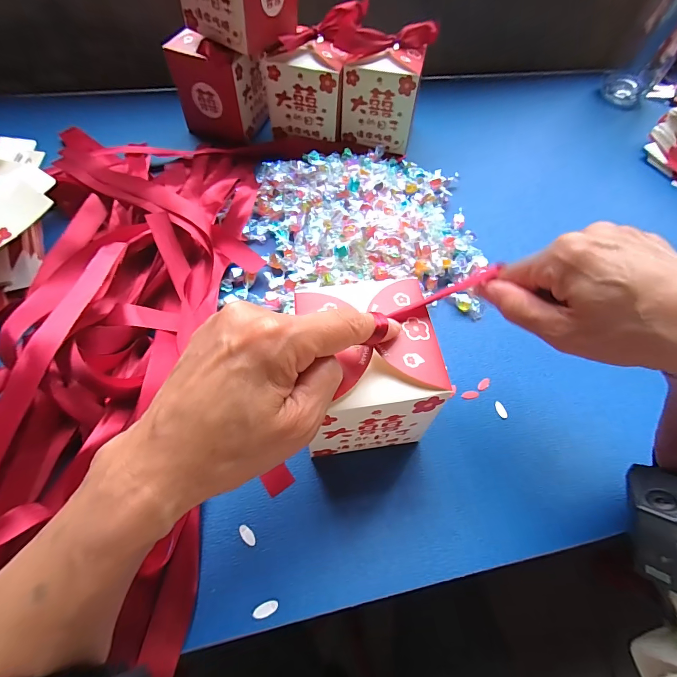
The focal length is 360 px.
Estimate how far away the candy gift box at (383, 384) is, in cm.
23.3
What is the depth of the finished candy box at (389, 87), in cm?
41.6
